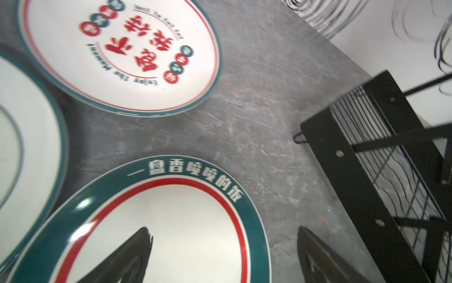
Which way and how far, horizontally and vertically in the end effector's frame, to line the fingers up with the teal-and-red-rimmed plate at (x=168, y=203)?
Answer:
0.057 m to the left; 0.037 m down
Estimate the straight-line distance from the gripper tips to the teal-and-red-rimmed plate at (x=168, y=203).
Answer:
Approximately 0.088 m
